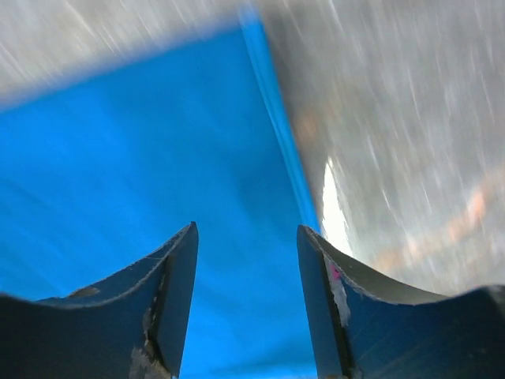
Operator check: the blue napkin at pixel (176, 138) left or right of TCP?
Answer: Hmm, left.
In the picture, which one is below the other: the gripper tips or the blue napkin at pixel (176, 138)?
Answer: The gripper tips appear below the blue napkin at pixel (176, 138) in the picture.
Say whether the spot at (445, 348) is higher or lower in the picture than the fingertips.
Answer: In the picture, the spot at (445, 348) appears lower than the fingertips.
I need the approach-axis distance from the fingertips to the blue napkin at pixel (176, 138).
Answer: Around 71 millimeters to go.
